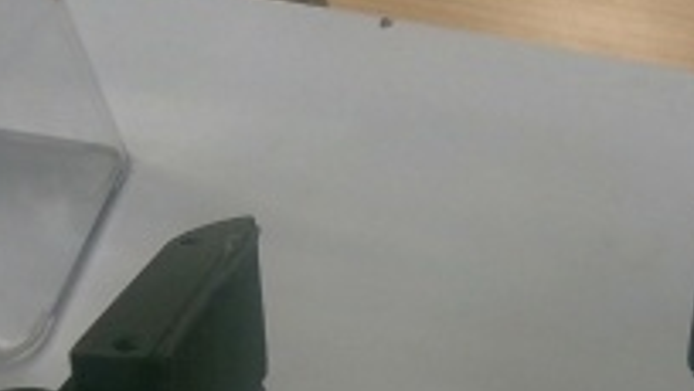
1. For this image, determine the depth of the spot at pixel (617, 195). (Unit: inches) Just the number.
6.9
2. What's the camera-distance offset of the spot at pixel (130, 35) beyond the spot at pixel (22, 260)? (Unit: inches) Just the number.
1.9
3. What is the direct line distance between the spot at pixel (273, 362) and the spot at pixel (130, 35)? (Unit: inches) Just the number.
4.3
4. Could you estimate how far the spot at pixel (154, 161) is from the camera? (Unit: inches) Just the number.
7.4
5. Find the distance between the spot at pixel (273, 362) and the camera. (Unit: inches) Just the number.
6.0
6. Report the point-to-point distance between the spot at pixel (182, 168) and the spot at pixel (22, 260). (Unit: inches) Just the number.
1.6
